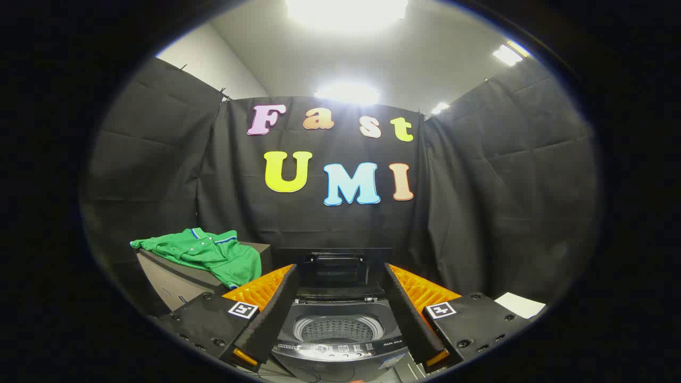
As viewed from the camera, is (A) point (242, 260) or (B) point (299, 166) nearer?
(A) point (242, 260)

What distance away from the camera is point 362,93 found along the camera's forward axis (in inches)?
90.65

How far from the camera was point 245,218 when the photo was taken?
97.3 centimetres

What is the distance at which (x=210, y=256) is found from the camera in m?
0.285

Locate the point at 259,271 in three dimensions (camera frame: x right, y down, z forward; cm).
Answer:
(-20.1, 19.5, 34.1)

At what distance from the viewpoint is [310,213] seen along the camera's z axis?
1040 mm

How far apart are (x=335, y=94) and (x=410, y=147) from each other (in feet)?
6.130

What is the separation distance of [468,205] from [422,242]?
1.447 feet

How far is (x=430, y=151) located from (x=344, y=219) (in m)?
0.914

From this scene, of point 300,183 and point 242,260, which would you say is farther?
point 300,183

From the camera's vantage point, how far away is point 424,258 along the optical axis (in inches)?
42.37

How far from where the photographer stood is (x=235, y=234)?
42.9 cm

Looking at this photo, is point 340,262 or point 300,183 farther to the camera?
point 300,183

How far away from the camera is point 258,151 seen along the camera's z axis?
1.046 meters

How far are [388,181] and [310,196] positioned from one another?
20.69 inches

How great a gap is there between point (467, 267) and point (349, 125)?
1337 mm

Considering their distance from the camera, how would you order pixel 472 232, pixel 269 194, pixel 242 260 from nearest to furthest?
pixel 242 260
pixel 472 232
pixel 269 194

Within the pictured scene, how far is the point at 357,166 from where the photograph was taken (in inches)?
44.28

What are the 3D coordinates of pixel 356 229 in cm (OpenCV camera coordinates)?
(6.8, 21.0, 105.3)

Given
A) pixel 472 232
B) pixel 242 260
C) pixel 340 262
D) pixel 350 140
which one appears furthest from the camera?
pixel 350 140

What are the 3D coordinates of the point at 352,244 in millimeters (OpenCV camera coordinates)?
(42, 322, 1034)

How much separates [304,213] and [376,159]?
2.095 ft

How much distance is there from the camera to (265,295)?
0.087 meters
